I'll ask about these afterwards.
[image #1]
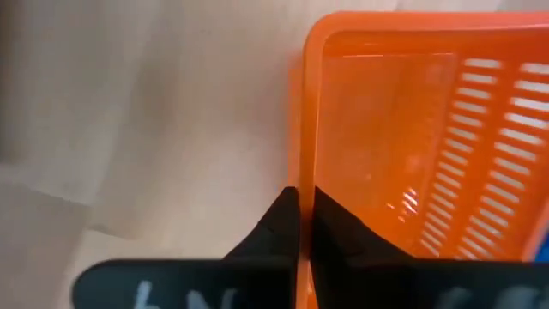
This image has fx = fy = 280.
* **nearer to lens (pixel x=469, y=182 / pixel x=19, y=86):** pixel x=19, y=86
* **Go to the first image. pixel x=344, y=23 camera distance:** 7 cm
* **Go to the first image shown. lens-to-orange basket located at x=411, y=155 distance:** 16 cm
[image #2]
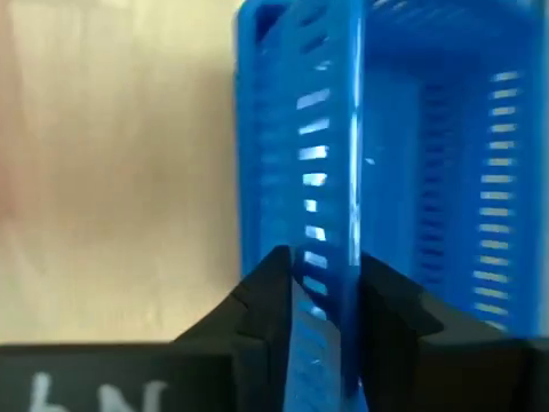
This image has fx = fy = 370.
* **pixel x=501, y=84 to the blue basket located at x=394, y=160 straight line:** 6 cm
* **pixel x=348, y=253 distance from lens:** 8 cm
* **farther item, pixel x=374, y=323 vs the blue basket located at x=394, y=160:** the blue basket located at x=394, y=160
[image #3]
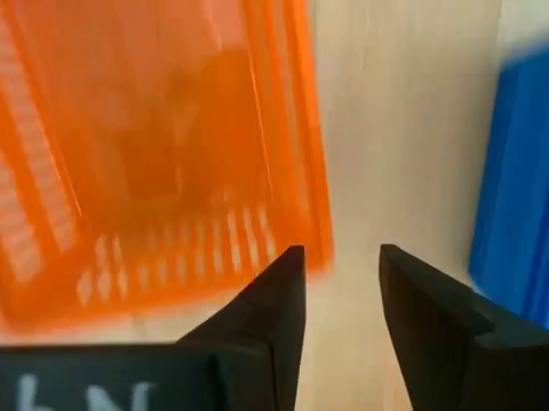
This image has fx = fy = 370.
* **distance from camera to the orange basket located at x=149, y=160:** 17 cm
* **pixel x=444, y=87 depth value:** 18 cm
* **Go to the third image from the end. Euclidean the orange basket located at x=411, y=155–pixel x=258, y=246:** 13 cm
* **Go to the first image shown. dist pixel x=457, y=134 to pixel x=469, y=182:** 3 cm
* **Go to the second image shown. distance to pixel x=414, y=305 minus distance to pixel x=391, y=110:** -12 cm
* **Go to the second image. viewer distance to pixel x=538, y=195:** 16 cm
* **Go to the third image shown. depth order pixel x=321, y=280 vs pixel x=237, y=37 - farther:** pixel x=321, y=280
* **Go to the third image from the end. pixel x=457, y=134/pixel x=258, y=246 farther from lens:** pixel x=457, y=134
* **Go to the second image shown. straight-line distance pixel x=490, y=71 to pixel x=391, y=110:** 5 cm
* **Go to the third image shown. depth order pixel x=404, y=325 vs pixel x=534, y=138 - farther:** pixel x=534, y=138
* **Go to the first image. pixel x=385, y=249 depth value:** 6 cm
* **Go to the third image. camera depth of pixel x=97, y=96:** 16 cm
